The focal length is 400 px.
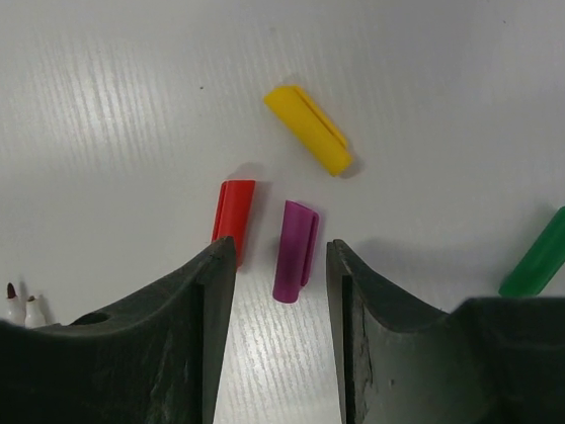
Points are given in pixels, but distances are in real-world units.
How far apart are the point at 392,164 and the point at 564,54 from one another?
0.246 ft

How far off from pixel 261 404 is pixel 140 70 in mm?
157

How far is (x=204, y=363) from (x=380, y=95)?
0.12 m

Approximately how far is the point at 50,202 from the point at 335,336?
0.471 ft

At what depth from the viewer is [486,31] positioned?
14.5cm

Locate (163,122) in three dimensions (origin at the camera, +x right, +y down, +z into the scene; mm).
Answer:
(-51, -38, 171)

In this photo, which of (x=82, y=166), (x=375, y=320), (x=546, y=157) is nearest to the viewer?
(x=375, y=320)

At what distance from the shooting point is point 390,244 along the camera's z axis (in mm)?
163

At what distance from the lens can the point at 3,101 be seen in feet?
0.59

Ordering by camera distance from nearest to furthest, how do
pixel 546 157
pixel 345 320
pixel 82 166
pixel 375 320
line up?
pixel 375 320 → pixel 345 320 → pixel 546 157 → pixel 82 166

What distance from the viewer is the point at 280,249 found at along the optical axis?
165mm

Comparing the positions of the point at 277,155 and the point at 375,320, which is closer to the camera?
the point at 375,320

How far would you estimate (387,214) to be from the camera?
162 mm

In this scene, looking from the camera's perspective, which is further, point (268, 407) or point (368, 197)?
point (268, 407)

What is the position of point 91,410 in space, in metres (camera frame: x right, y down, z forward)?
(-0.022, 0.023, 0.047)

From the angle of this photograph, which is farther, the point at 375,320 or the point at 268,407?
the point at 268,407

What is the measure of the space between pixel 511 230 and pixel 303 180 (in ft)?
0.28

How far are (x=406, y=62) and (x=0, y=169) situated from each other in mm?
187

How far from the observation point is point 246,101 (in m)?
0.16

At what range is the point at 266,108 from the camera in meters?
0.16

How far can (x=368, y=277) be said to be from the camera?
4.04 inches

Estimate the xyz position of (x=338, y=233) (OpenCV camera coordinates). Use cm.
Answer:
(2.4, 0.9, 16.6)

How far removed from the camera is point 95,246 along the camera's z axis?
18.5cm
